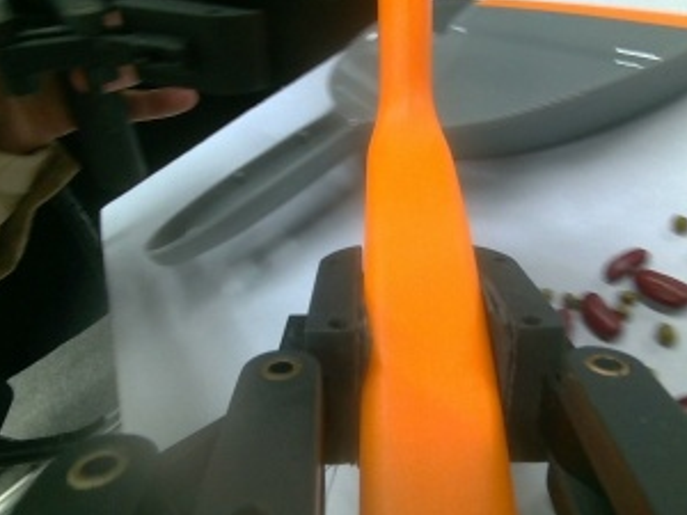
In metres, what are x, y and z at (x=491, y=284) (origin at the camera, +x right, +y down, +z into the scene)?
(0.026, 0.005, 0.086)

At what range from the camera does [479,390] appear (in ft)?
0.240

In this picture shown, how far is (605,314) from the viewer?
0.447ft

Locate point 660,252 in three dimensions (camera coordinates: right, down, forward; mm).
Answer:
(95, -1, 144)

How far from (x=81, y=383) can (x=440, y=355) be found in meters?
1.467

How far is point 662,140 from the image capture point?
0.567 feet

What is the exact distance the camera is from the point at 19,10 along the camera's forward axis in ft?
0.491

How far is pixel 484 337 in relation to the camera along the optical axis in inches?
3.13

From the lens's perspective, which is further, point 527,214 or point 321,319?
point 527,214

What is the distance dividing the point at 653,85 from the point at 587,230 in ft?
0.225

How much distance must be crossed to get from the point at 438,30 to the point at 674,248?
0.725 ft

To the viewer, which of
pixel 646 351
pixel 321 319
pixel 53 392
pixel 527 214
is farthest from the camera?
pixel 53 392

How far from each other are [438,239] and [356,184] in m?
0.154

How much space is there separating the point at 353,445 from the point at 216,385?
0.413 ft

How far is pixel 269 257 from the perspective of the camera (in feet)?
0.761

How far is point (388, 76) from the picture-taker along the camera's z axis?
0.107 metres

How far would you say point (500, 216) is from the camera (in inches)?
7.23

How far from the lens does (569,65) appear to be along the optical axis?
0.740 feet

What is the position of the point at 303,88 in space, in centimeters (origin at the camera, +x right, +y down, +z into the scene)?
(-2.8, -12.0, 35.3)

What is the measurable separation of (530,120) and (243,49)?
0.354ft

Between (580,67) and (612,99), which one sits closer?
(612,99)

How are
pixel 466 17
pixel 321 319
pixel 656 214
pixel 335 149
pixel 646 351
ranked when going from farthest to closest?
1. pixel 466 17
2. pixel 335 149
3. pixel 656 214
4. pixel 646 351
5. pixel 321 319

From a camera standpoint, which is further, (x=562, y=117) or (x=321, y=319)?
(x=562, y=117)
